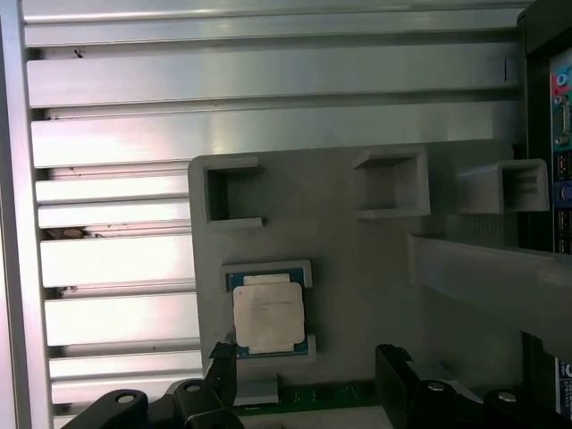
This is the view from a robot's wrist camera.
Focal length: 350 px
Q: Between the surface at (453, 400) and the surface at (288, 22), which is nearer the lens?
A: The surface at (453, 400)
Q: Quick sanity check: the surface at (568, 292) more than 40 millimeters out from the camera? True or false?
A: True
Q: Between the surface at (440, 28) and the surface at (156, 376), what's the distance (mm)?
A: 303 millimeters
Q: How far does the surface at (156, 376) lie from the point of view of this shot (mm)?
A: 238 millimeters
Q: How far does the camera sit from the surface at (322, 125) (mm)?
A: 235 millimeters
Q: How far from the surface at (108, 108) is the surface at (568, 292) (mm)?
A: 256 millimeters
